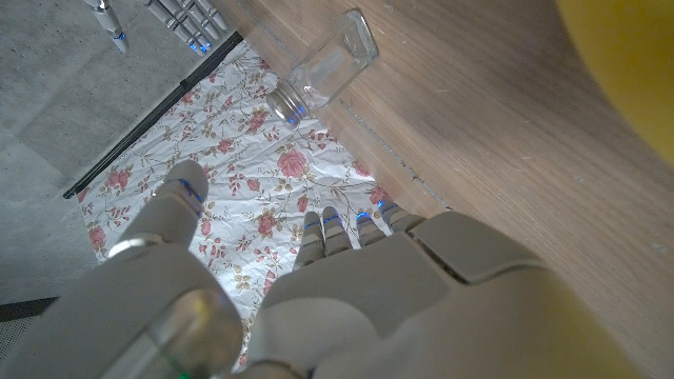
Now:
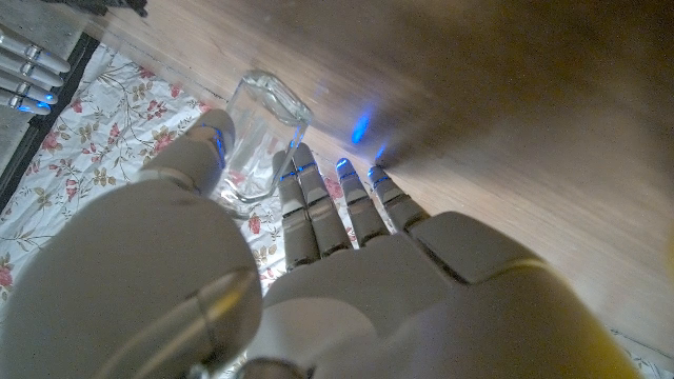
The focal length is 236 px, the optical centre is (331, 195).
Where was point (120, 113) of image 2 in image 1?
[237, 89]
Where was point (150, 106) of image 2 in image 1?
[258, 89]
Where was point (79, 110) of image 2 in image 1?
[212, 80]
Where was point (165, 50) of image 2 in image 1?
[290, 21]
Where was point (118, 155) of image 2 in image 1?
[224, 118]
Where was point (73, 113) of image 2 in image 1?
[208, 82]
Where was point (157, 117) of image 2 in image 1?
[260, 98]
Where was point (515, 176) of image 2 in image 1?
[512, 54]
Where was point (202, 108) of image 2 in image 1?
hidden
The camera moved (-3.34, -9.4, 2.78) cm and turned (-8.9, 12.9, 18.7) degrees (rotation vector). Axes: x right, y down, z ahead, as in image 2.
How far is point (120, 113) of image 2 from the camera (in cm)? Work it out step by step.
Match in image 1: (237, 89)
Lens distortion: small, but non-square pixels can throw off triangulation
Depth ≈ 61.5 cm
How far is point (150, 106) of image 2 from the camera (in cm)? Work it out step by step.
Match in image 1: (258, 89)
Lens distortion: small, but non-square pixels can throw off triangulation
Depth ≈ 60.9 cm
